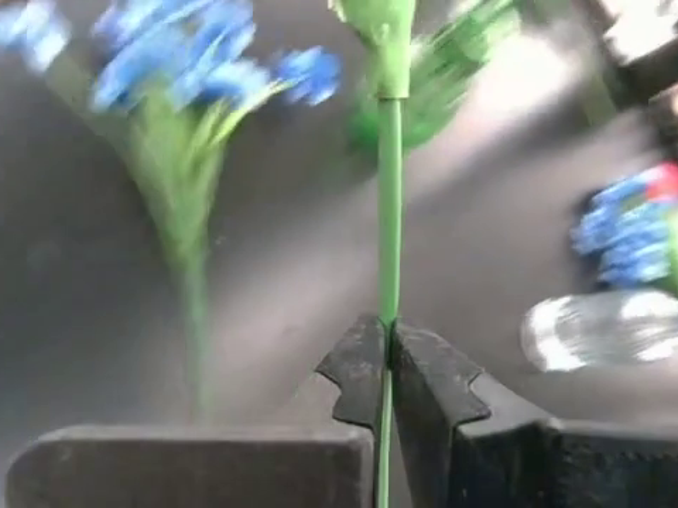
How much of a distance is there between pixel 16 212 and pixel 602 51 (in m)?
0.664

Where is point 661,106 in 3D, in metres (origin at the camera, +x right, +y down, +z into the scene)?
(0.438, -0.200, 0.609)

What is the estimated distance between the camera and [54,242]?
0.274 m

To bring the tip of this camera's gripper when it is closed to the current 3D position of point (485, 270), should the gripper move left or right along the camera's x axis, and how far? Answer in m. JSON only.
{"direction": "right", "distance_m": 0.122}

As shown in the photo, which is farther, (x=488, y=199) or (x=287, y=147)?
(x=488, y=199)

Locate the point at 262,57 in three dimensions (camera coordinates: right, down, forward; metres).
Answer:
(-0.061, -0.156, 0.364)

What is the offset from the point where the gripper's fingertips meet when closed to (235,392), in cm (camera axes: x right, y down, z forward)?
(-8.0, 7.2, 19.2)

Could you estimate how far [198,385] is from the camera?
292 millimetres

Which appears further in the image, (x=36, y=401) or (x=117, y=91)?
(x=117, y=91)

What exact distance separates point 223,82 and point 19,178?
14.4cm

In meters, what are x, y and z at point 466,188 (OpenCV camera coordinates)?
(0.120, -0.062, 0.428)

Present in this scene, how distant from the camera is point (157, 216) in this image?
30.3cm

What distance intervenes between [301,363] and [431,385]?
0.264 metres

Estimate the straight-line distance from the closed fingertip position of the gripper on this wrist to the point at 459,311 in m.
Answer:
0.301

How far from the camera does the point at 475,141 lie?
446 mm

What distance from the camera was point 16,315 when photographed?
0.259m

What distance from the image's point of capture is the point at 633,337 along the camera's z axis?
35.0cm

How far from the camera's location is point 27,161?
0.278 m

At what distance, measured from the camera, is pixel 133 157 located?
0.999 ft

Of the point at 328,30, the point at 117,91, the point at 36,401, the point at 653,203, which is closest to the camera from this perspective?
the point at 36,401

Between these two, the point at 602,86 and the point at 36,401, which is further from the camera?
the point at 602,86

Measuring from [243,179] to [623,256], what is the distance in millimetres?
408

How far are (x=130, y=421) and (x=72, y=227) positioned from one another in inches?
4.81

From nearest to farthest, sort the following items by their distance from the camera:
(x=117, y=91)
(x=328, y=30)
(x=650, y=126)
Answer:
(x=117, y=91) → (x=328, y=30) → (x=650, y=126)

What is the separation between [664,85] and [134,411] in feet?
2.296

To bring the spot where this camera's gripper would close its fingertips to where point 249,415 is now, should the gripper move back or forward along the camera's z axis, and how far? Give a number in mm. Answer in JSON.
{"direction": "forward", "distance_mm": 192}

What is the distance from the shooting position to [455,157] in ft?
1.413
